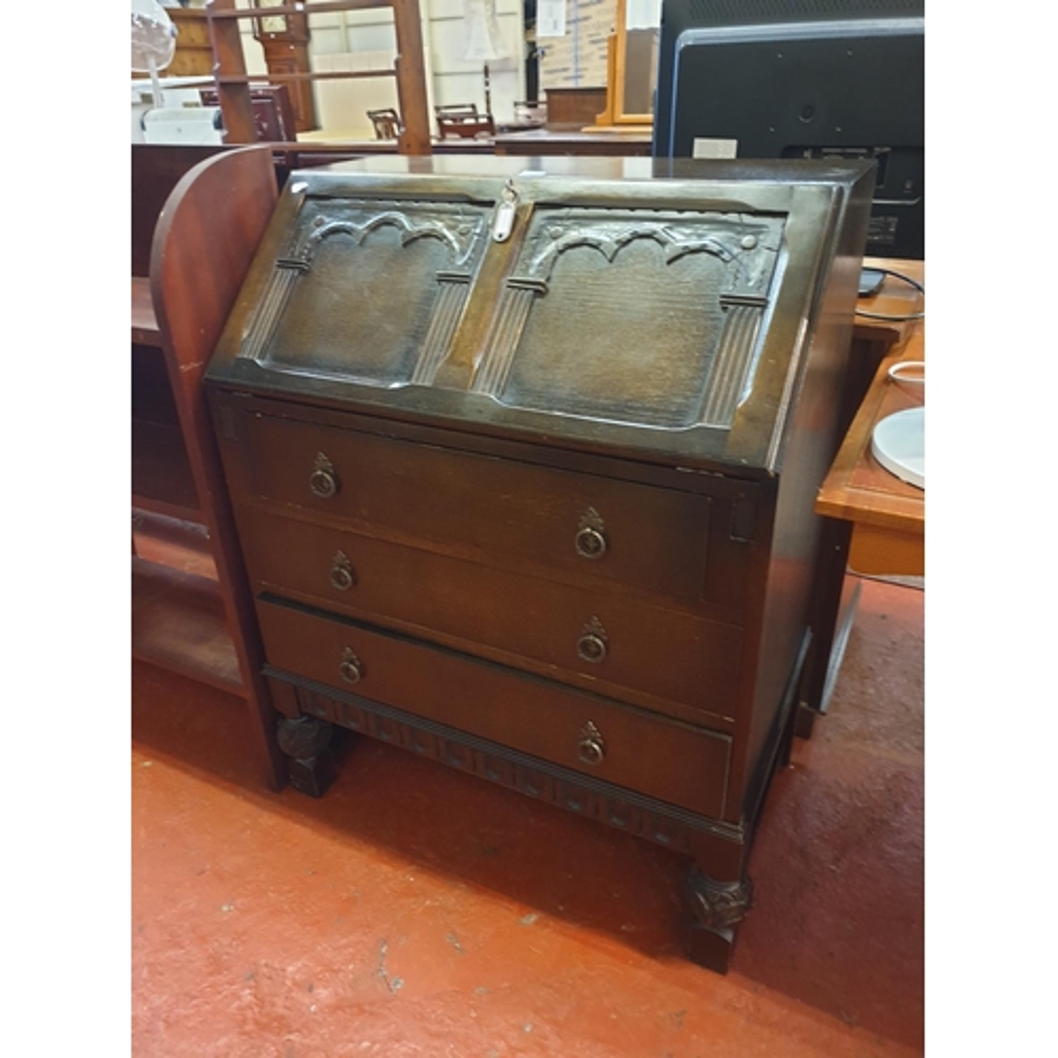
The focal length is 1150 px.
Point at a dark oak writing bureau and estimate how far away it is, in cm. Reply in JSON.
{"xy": [544, 475], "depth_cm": 136.8}
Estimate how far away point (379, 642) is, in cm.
164.8
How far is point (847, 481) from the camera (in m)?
1.27
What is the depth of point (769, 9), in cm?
159.5
